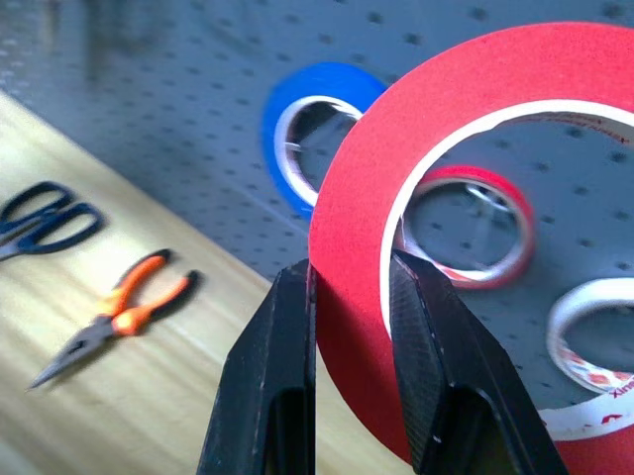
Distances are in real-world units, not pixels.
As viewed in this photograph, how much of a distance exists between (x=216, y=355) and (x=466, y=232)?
0.764 feet

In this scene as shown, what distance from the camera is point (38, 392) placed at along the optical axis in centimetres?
29.2

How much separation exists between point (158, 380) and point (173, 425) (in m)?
0.04

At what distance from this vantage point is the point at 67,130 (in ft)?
1.48

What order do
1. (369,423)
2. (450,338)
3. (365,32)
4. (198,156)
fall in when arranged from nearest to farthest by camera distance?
(450,338)
(369,423)
(365,32)
(198,156)

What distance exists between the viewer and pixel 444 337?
0.07 m

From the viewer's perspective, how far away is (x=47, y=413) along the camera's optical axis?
0.933 ft

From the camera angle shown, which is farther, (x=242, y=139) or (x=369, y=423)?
(x=242, y=139)

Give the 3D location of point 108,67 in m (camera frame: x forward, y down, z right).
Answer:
(0.343, -0.148, -0.179)

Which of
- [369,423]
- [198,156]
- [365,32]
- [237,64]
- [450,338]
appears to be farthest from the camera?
[198,156]

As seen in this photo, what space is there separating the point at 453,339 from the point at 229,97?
0.879 ft

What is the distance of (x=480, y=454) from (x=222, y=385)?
43 mm

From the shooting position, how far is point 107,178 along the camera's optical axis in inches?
16.86

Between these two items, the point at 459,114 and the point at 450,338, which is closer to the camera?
the point at 450,338

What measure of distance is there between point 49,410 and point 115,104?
27.3 cm

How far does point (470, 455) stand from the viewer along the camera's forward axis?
6.2 cm

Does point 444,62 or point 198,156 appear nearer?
point 444,62

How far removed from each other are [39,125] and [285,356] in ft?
1.73

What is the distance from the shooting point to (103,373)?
1.022 ft

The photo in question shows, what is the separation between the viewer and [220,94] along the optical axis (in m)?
0.29

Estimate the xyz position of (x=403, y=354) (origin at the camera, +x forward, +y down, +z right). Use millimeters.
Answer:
(78, 25, 19)

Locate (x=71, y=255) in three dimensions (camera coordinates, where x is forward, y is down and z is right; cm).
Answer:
(36.7, 2.1, -22.6)

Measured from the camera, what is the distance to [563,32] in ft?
0.29
